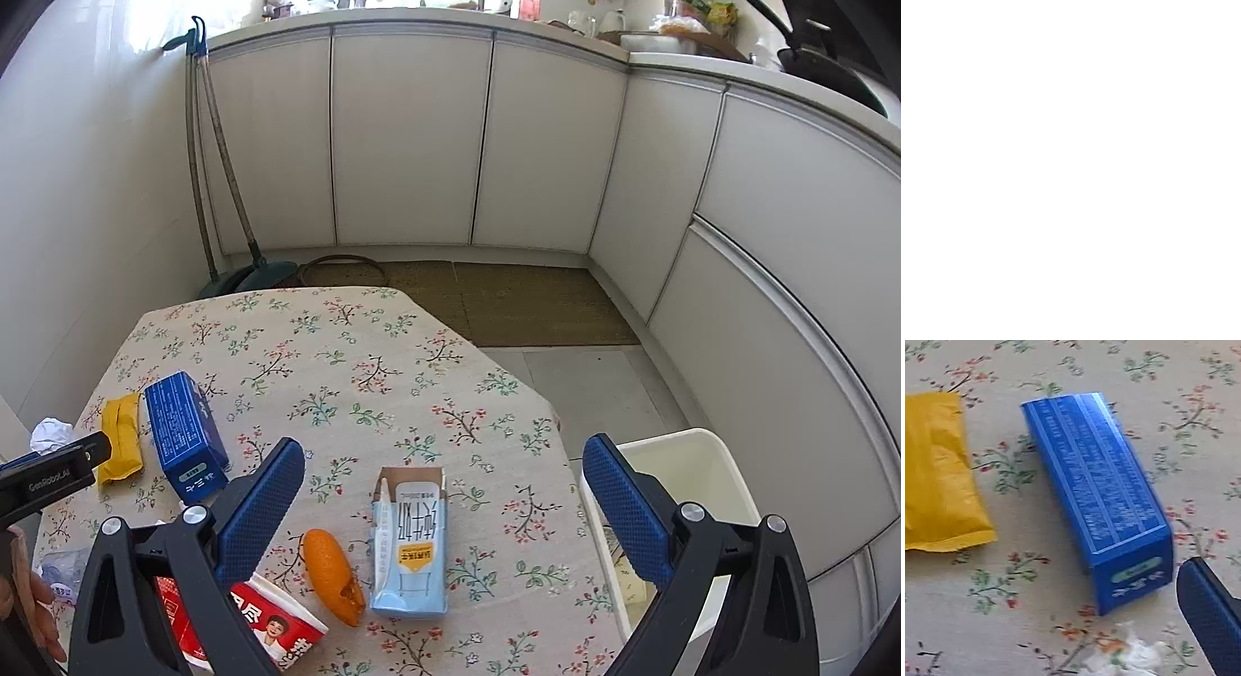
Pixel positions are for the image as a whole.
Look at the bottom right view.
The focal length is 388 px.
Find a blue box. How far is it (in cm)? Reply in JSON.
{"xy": [1099, 487], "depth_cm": 22.0}
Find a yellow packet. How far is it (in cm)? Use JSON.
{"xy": [924, 477], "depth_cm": 23.6}
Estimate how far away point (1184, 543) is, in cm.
25.0
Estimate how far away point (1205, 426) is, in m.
0.301
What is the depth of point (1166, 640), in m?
0.213
